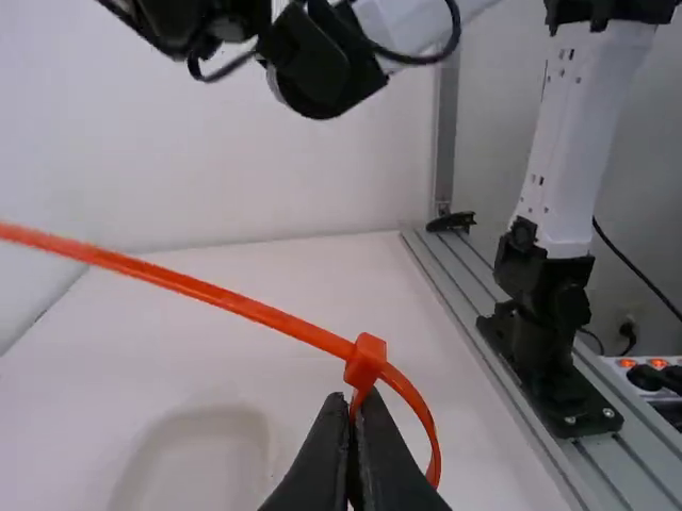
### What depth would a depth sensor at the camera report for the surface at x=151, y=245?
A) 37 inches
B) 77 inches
A)

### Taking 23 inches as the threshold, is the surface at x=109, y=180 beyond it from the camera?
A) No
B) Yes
B)

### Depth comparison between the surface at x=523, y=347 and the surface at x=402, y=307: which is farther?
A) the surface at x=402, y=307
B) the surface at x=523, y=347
A)

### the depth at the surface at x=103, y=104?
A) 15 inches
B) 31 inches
B)

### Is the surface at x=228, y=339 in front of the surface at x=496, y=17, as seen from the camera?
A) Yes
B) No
A)

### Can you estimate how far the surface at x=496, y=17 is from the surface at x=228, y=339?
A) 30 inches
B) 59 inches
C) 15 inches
A)

